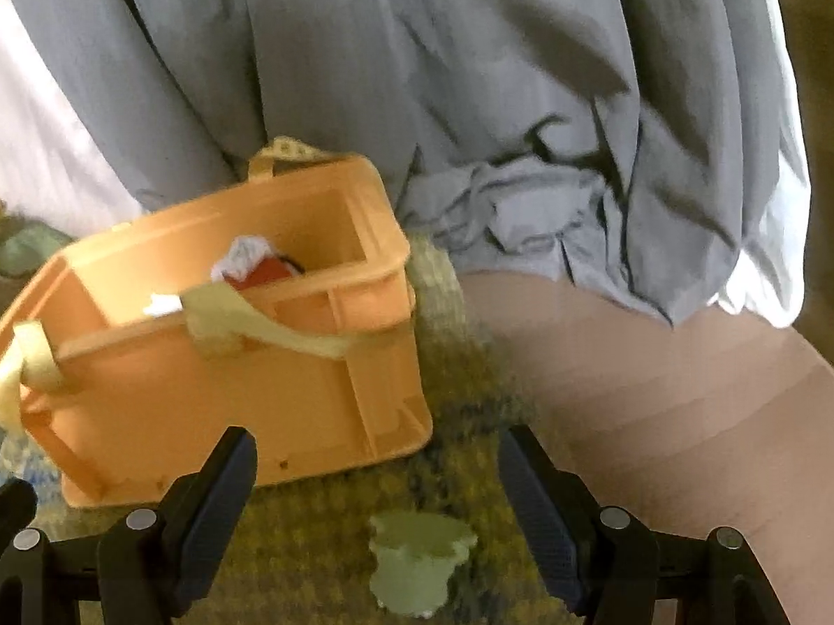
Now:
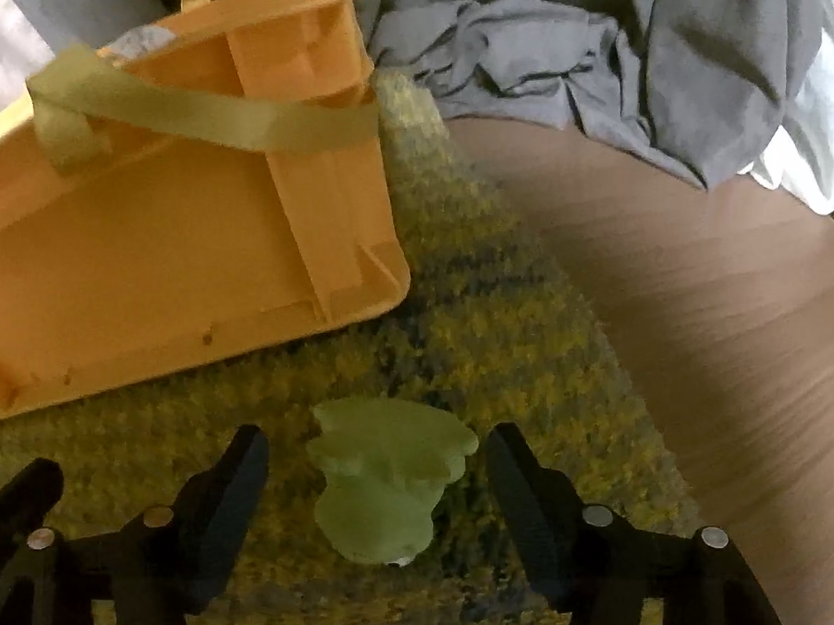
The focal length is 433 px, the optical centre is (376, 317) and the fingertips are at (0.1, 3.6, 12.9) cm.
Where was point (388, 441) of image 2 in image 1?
[417, 535]
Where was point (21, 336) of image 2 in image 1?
[123, 448]
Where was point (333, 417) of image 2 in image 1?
[382, 523]
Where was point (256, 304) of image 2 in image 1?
[322, 443]
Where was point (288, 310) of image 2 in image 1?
[345, 447]
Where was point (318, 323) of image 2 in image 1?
[367, 457]
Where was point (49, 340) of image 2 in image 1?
[148, 454]
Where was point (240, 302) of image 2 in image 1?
[310, 441]
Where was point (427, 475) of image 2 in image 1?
[444, 555]
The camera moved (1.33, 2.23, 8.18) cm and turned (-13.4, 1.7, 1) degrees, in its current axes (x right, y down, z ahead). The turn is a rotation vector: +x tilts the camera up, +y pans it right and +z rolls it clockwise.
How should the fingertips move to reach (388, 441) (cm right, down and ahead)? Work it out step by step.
Match in image 1: (417, 535)
Lens distortion: too large to triangulate
Depth by eye ≈ 13.4 cm
Right of the camera ≈ 0.4 cm
Down from the camera ≈ 4.0 cm
From the fingertips = (right, down, depth) - fingertips = (0.4, 4.0, 13.4) - (0.1, 3.6, 12.9) = (0.3, 0.4, 0.5) cm
If I closed now, would that point be between the fingertips? yes
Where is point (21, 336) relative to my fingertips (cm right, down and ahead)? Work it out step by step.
Match in image 1: (123, 448)
Lens distortion: too large to triangulate
Depth by eye ≈ 16.5 cm
Right of the camera ≈ -18.1 cm
Down from the camera ≈ 1.0 cm
From the fingertips = (right, down, depth) - fingertips = (-18.1, 1.0, 16.5) - (0.1, 3.6, 12.9) = (-18.2, -2.6, 3.6) cm
If I closed now, would that point be between the fingertips? no
